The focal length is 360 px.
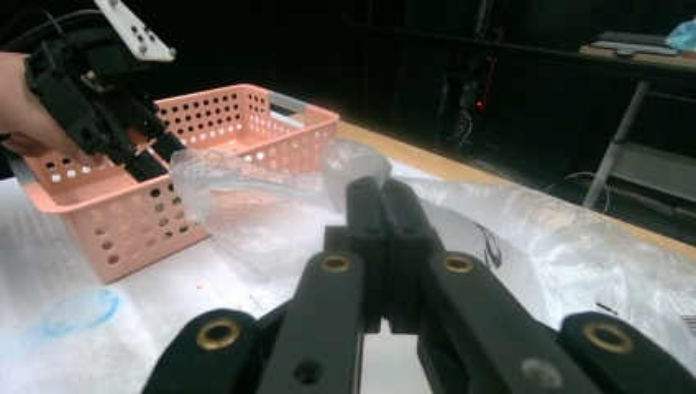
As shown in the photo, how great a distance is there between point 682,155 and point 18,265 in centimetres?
175.5

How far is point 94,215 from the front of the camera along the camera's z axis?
0.266 metres

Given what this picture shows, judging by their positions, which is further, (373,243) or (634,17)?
(634,17)

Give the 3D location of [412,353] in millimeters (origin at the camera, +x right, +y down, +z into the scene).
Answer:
(45, 107, 243)

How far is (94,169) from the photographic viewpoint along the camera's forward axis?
432mm

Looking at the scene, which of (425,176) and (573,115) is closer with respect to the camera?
(425,176)

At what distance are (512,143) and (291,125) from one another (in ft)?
5.460

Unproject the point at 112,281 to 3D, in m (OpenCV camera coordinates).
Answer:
(-0.201, 0.072, 0.303)

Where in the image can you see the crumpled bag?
(558, 255)

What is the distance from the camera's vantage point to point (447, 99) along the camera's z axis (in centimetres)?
184.8

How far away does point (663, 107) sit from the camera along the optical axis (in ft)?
4.108

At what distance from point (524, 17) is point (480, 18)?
21.0 centimetres

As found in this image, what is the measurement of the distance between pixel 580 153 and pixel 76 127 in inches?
70.01

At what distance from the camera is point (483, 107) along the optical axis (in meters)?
1.943

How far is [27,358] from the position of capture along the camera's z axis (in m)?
0.242

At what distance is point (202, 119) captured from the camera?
0.512 m

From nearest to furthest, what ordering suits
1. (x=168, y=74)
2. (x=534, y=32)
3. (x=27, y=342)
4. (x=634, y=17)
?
(x=27, y=342) < (x=168, y=74) < (x=634, y=17) < (x=534, y=32)

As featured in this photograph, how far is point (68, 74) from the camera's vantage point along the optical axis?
0.259 metres
